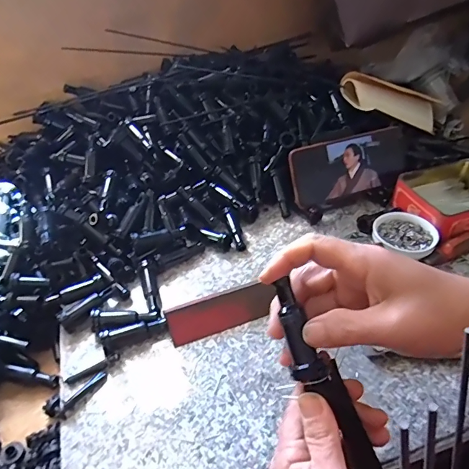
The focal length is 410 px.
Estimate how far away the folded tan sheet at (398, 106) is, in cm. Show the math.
Edge pixels: (340, 83), (433, 116)
Physical size parallel to the image plane ≈ 15.9 cm
Size in pixels = √((433 − 340)² + (116 − 83)²) = 99 px
Depth = focal length × physical size / size in pixels = 410 × 15.9 / 99 = 65.8 cm
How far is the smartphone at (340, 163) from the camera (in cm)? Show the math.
Edge pixels: (291, 182), (405, 156)
Physical size parallel to the image plane ≈ 15.6 cm
Size in pixels = √((405 − 291)² + (182 − 156)²) = 117 px
Depth = focal length × physical size / size in pixels = 410 × 15.6 / 117 = 54.7 cm
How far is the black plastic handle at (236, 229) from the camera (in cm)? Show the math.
Edge pixels: (227, 207), (243, 251)
Physical size parallel to the image plane ≈ 6.0 cm
Size in pixels = √((243 − 227)² + (251 − 207)²) = 47 px
Depth = focal length × physical size / size in pixels = 410 × 6.0 / 47 = 52.3 cm
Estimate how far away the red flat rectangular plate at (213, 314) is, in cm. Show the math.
Edge pixels: (168, 330), (275, 292)
Physical size parallel to the image plane ≈ 11.6 cm
Size in pixels = √((275 − 168)² + (330 − 292)²) = 114 px
Depth = focal length × physical size / size in pixels = 410 × 11.6 / 114 = 41.7 cm
